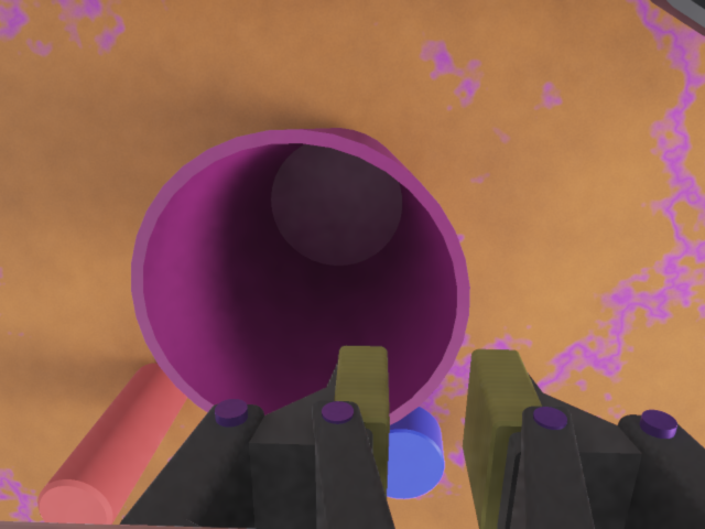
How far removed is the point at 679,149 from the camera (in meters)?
0.22

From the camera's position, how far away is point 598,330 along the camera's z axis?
0.25 m

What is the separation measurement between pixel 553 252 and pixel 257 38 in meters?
0.14

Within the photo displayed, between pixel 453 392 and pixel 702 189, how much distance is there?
129 mm

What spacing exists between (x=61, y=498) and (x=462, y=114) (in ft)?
0.64

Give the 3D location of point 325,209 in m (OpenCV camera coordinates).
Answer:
(-0.011, -0.022, 0.233)

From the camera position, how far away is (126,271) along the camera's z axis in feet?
0.83

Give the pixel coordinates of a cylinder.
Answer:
[414,455]

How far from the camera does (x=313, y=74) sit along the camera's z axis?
0.22 meters

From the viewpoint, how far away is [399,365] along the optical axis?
16.6cm

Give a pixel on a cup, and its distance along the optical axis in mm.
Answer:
[297, 270], 230 mm

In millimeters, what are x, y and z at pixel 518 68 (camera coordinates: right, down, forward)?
(60, -71, 214)

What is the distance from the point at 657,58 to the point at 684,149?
0.04 metres

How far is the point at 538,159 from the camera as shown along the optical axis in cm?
22.5

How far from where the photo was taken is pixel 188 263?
0.17 meters

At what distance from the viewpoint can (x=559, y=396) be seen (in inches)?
10.22
